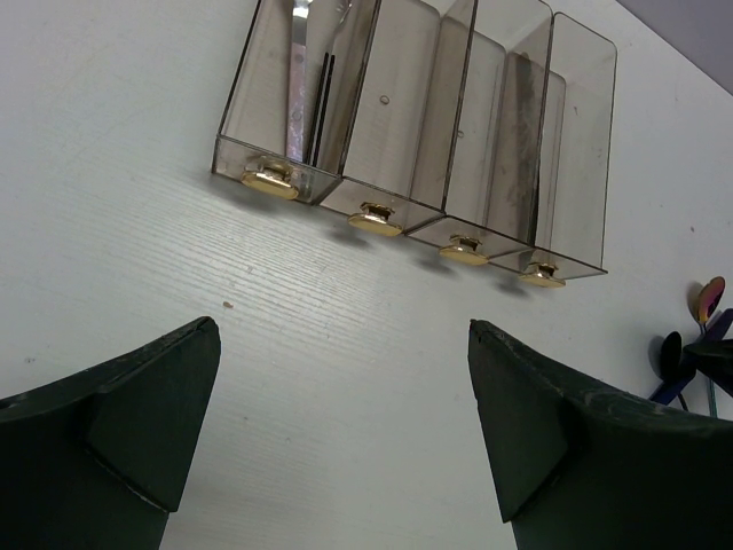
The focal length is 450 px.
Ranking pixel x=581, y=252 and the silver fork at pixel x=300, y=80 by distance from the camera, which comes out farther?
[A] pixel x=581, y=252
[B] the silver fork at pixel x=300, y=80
A
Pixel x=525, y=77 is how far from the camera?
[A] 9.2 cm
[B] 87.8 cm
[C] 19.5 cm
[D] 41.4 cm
D
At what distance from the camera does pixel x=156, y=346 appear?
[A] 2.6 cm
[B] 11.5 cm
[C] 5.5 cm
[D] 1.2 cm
B
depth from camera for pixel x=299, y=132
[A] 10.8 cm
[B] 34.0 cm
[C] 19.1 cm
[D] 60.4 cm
B
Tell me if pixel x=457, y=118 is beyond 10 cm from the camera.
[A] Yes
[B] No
A
